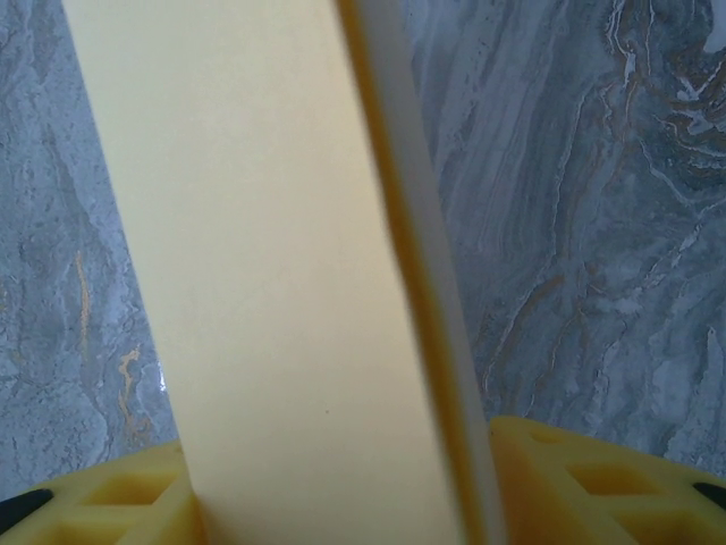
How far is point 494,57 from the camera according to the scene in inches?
6.07

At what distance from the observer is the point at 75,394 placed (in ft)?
0.546

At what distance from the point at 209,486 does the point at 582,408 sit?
0.150m

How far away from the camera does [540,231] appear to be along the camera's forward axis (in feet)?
0.526

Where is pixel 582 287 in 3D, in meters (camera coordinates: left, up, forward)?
(-0.080, -0.005, 0.162)

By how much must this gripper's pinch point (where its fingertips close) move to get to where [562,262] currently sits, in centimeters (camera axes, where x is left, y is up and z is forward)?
(-7.1, 3.9, 6.8)

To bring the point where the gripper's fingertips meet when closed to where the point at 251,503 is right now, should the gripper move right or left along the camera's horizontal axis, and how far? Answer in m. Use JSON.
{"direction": "left", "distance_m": 0.016}

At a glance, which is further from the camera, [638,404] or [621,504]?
[638,404]

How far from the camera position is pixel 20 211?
0.523ft

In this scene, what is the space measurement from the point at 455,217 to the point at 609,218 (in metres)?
0.056

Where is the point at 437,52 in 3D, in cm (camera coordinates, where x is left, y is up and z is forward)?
(-2.5, 7.7, 15.4)

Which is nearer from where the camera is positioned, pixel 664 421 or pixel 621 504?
pixel 621 504

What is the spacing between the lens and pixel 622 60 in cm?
15.4

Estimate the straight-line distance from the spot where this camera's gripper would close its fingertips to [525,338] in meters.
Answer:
0.093

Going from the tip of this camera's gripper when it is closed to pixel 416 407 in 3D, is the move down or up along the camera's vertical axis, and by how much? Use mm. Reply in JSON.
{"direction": "up", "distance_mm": 19}

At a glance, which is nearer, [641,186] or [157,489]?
[157,489]

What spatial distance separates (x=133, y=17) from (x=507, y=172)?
13.1cm

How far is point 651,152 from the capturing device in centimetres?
15.7

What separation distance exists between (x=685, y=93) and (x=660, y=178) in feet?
0.100

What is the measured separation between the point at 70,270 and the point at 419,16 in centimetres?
15.5

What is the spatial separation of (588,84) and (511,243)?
62 mm

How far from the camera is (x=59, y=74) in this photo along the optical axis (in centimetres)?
15.5

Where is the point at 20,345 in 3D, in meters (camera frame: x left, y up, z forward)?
(0.129, -0.027, 0.165)

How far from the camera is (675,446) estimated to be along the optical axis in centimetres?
16.8

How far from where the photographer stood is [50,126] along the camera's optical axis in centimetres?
15.7
